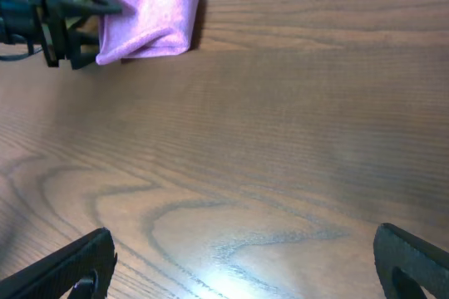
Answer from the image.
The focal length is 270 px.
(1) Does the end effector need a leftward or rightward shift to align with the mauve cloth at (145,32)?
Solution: Left
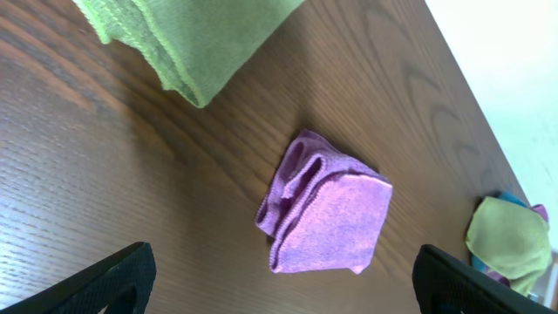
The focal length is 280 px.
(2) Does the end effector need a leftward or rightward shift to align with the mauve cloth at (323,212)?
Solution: Right
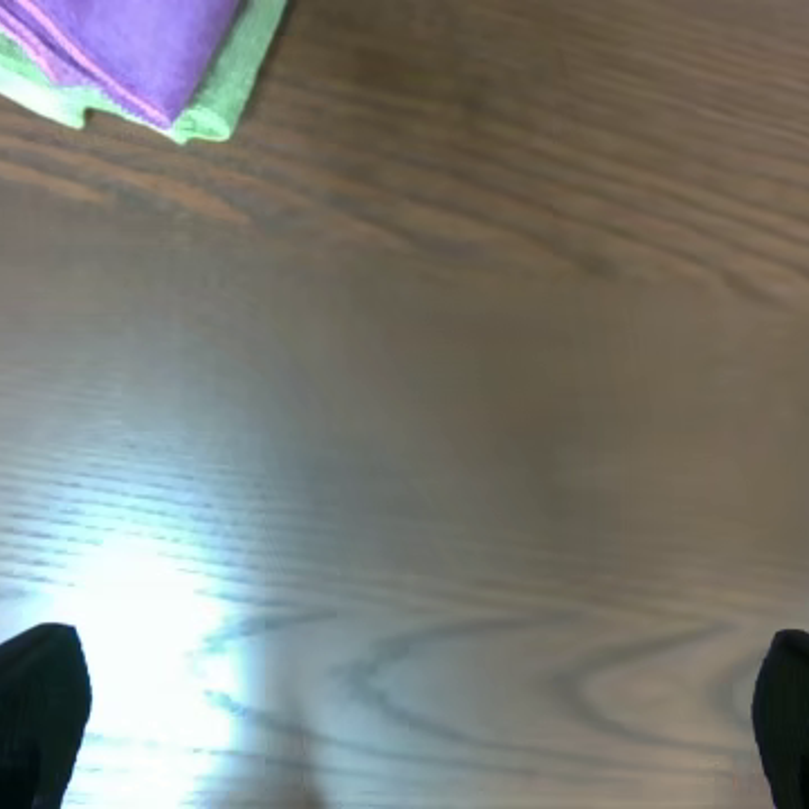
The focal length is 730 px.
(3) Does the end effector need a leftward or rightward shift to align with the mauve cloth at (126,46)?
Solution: Left
